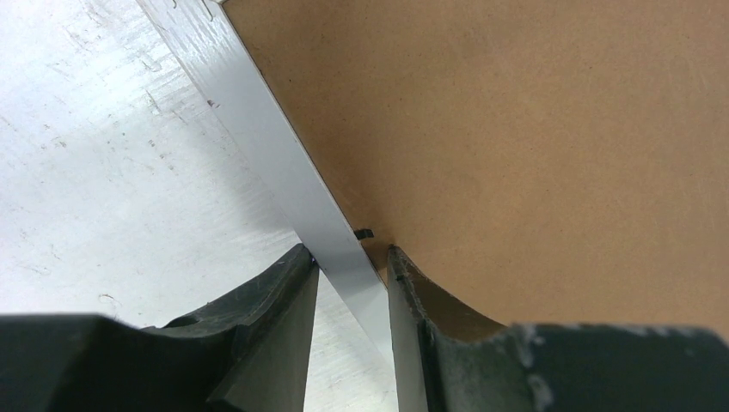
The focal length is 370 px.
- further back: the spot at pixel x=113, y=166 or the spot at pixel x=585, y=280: spot at pixel x=585, y=280
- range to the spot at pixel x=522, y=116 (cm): 13.6
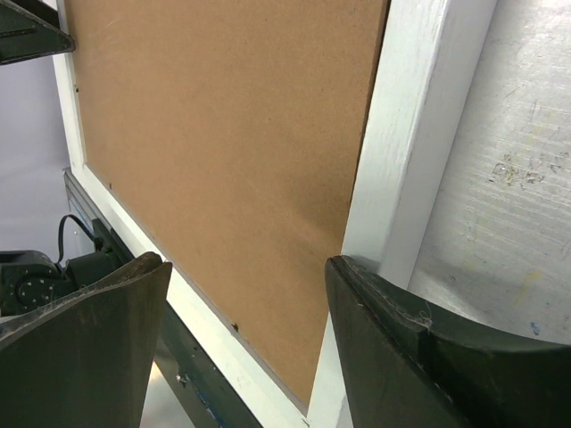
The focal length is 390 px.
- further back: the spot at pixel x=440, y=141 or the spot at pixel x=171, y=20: spot at pixel x=171, y=20
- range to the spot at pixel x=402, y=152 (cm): 12.2
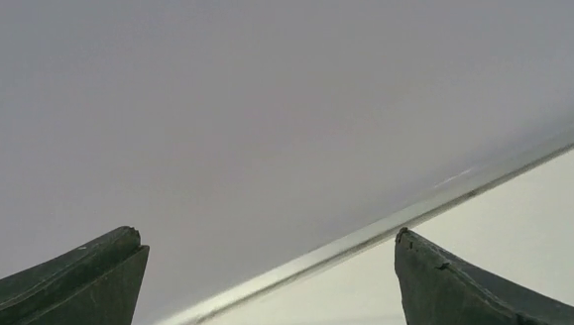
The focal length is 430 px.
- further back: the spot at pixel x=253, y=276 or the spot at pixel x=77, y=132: spot at pixel x=253, y=276
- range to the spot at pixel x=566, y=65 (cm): 58.0
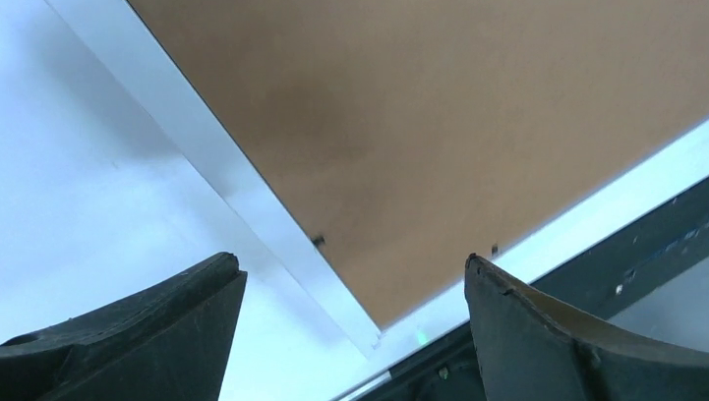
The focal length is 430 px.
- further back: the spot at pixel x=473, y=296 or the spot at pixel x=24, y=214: spot at pixel x=24, y=214
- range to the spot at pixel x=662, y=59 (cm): 24.5
